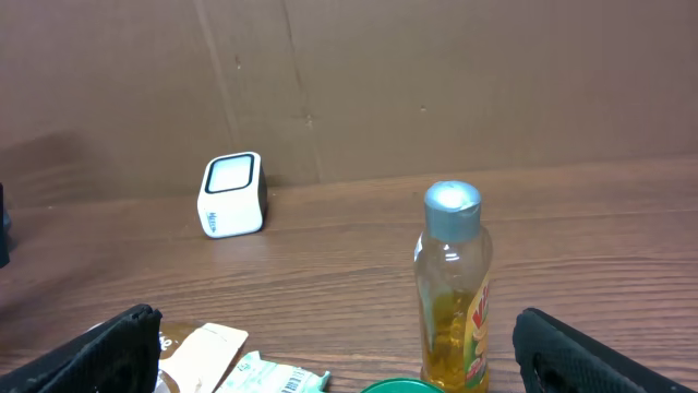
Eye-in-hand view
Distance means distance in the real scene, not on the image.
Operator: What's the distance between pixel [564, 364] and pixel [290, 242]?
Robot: 43.0 centimeters
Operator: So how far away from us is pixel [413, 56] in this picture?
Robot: 53.7 centimeters
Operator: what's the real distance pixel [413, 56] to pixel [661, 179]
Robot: 38.6 centimeters
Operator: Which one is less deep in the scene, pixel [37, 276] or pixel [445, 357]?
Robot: Pixel [445, 357]
